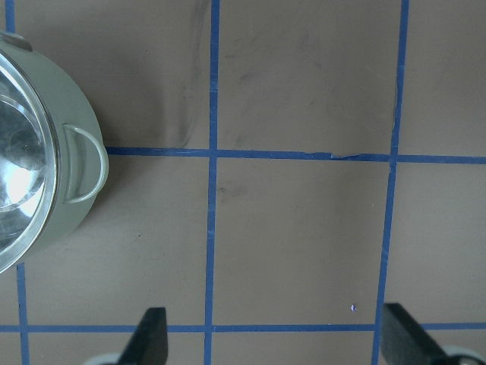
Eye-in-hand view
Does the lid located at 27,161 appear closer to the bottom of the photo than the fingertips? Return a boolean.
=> False.
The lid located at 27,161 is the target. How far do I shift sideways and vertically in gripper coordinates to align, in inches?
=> Move 10.1 inches left and 2.4 inches up.
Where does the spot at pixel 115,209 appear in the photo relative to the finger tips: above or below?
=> In the photo, the spot at pixel 115,209 is above the finger tips.
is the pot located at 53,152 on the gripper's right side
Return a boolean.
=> false
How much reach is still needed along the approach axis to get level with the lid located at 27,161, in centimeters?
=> About 24.1 centimeters along the axis.
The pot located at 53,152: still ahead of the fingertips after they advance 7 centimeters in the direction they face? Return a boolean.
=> true
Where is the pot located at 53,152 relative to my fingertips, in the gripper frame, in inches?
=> Move 7.0 inches left, 2.8 inches up and 5.9 inches forward.
